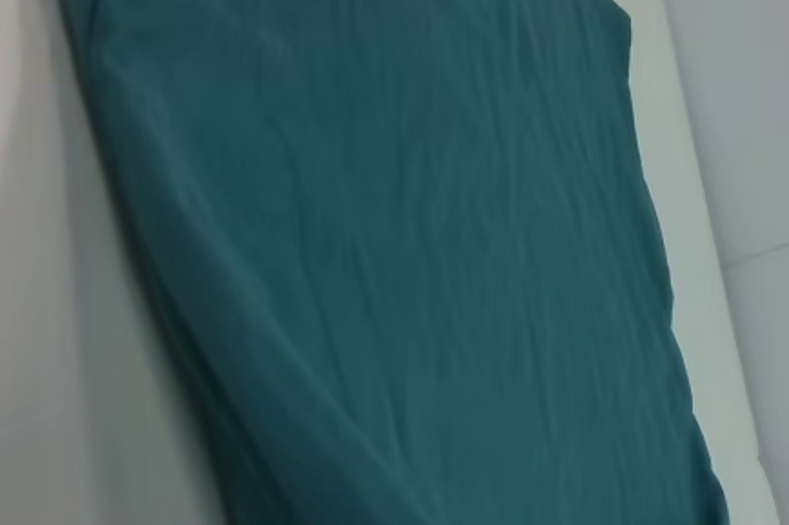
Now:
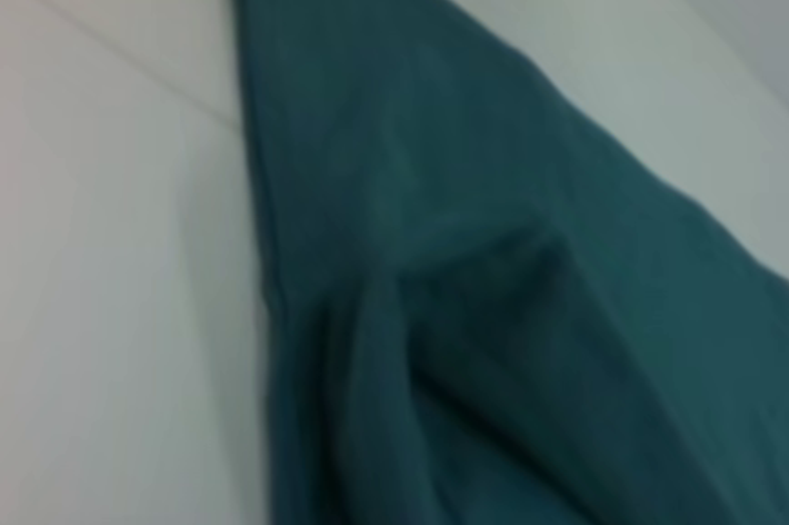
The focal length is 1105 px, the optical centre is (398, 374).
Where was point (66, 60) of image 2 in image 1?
out of view
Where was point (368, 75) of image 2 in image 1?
out of view
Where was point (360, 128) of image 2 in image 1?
out of view
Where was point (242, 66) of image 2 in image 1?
out of view
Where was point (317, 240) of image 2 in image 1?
out of view
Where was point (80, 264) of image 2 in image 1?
out of view
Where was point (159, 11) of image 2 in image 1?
out of view
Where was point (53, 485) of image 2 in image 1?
out of view
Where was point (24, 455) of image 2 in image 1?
out of view
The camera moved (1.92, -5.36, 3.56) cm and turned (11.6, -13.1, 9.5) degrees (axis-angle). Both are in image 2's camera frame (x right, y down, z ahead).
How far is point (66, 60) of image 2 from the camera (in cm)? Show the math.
Match in image 1: out of view, so can't triangulate
Depth by eye ≈ 27.0 cm
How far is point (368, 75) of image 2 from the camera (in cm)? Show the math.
Match in image 1: out of view, so can't triangulate
Depth by eye ≈ 38.1 cm
